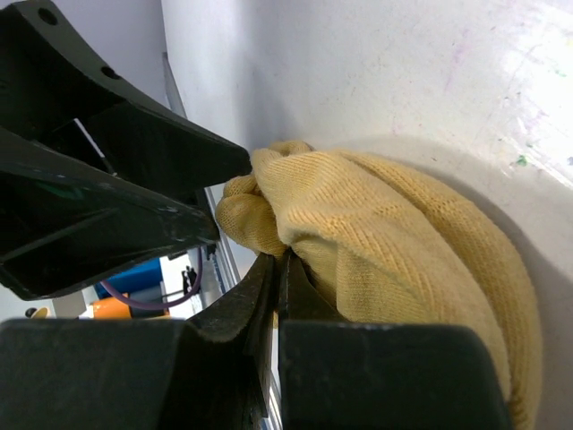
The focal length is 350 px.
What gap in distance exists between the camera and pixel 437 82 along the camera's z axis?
6.5 centimetres

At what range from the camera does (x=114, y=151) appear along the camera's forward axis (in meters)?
0.174

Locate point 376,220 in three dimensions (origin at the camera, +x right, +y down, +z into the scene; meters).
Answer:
(0.016, 0.002, 0.069)

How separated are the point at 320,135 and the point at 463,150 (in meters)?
0.057

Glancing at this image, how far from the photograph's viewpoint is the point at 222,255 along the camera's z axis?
36.4 cm

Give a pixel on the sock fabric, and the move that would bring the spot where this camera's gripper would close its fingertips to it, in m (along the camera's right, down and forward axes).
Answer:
(403, 243), offset (0.025, -0.013, -0.085)

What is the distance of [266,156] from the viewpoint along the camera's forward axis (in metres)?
0.123

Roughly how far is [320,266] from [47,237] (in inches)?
4.07

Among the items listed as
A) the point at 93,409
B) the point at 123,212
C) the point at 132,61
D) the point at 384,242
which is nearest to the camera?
the point at 93,409

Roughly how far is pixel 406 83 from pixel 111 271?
0.414 ft

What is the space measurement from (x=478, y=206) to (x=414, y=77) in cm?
2.9

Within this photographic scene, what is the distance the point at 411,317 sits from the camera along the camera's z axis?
71 millimetres

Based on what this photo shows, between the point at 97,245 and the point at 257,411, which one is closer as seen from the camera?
the point at 257,411

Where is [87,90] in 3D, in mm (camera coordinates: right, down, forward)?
(-93, -55, 156)

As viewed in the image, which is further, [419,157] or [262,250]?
[262,250]

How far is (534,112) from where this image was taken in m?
0.050

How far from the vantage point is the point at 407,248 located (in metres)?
0.064

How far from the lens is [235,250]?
0.987ft
